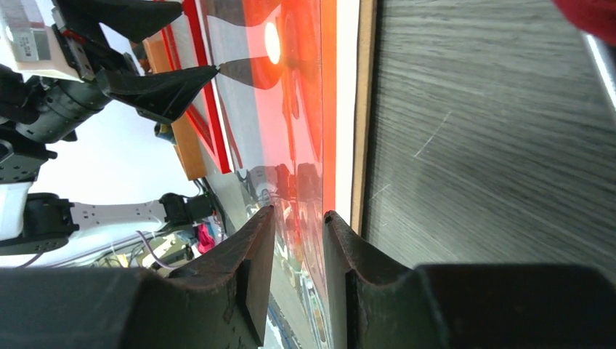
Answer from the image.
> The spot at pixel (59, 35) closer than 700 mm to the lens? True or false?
true
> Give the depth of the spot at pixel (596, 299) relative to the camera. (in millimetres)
Around 32 mm.
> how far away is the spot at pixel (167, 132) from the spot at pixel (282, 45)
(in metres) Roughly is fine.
I'd say 0.64 m.
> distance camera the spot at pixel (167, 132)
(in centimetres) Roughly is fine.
Maybe 76 cm.
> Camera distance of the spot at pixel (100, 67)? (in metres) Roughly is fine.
Maybe 0.31 m.
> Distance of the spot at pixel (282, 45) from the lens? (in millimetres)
Estimated at 203 mm.
